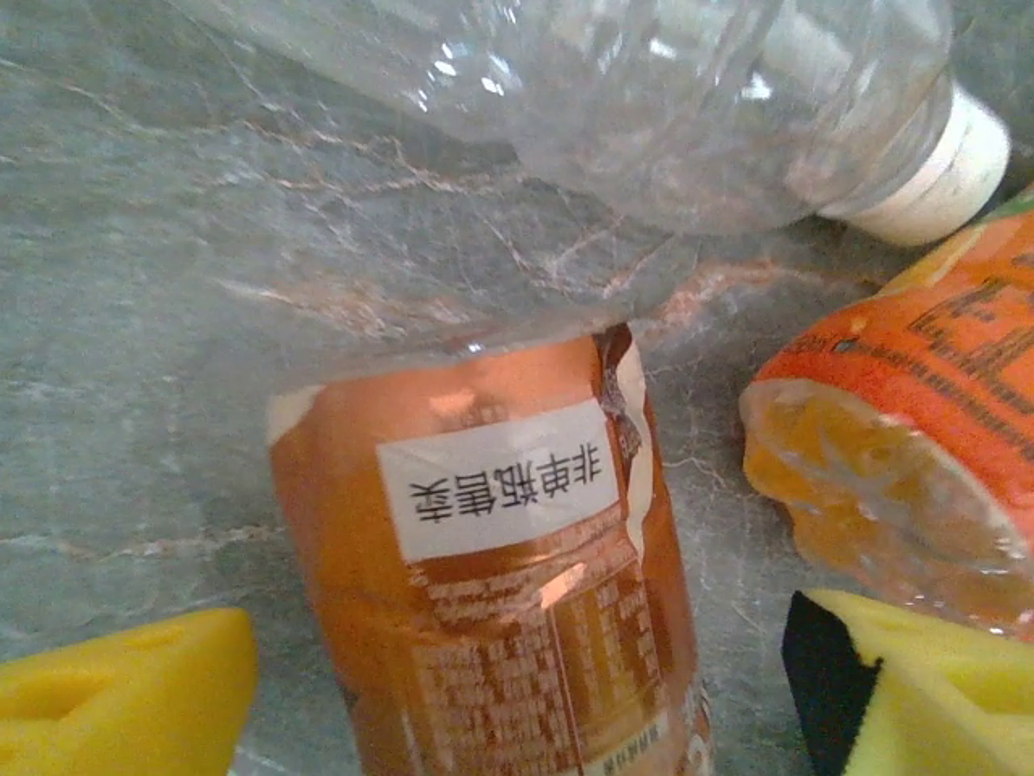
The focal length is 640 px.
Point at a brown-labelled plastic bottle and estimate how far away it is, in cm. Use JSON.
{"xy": [503, 598], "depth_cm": 7.3}
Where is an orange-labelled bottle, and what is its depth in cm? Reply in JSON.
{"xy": [905, 471], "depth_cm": 9.7}
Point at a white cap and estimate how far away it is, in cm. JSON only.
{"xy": [941, 175], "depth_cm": 11.8}
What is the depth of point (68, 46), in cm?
12.2
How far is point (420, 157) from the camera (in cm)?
13.4
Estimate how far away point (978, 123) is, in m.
0.117
